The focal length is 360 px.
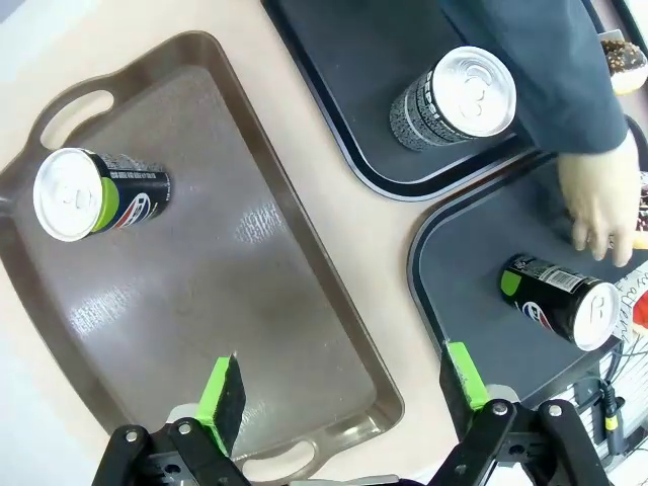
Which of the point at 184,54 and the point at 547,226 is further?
the point at 547,226

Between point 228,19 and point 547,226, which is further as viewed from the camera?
point 547,226

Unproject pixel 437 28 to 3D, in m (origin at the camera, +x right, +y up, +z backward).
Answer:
(0.093, 0.204, -0.266)

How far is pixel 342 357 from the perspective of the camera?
0.33 meters

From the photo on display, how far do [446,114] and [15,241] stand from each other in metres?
0.39

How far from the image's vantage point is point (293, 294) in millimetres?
306

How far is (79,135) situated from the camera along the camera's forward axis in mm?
256

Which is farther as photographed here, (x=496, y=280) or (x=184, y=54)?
(x=496, y=280)

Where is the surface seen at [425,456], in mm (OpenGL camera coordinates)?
(108, -223, -370)

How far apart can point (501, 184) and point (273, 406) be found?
0.30m

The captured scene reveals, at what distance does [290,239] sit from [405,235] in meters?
0.10

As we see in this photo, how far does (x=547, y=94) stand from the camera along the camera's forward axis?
0.609 feet

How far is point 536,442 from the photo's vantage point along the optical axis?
84mm

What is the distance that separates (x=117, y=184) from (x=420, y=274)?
247 mm

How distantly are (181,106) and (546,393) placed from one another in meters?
0.48

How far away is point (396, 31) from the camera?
26.5 centimetres

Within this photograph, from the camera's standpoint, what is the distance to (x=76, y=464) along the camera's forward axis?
0.34 m

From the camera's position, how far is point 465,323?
1.083 feet

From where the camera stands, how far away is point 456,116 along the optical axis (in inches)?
6.92

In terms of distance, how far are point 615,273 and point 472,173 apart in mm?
235

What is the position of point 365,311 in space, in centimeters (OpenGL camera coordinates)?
(3.0, -4.3, -31.8)
